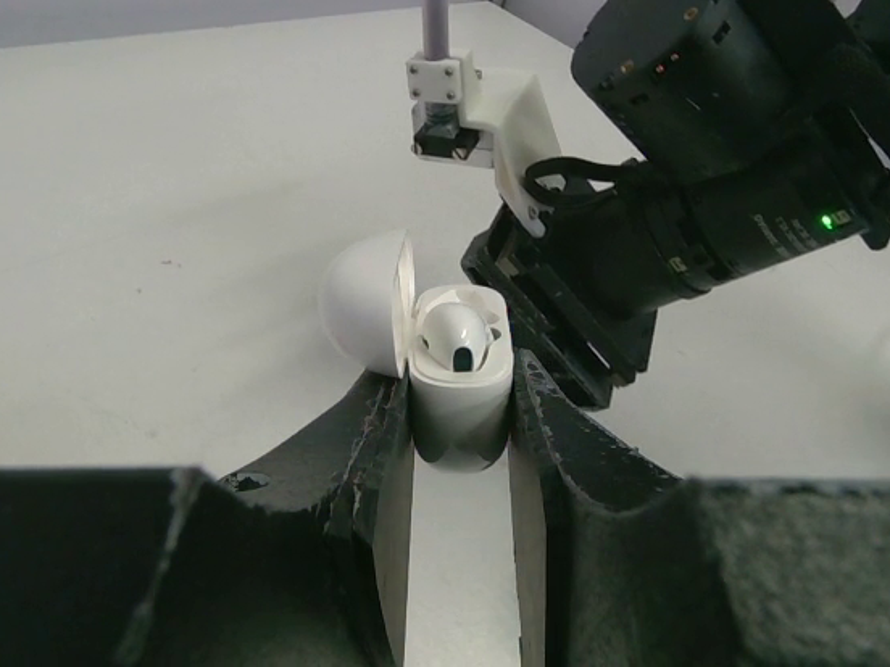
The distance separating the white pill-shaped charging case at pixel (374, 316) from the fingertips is 40 millimetres.
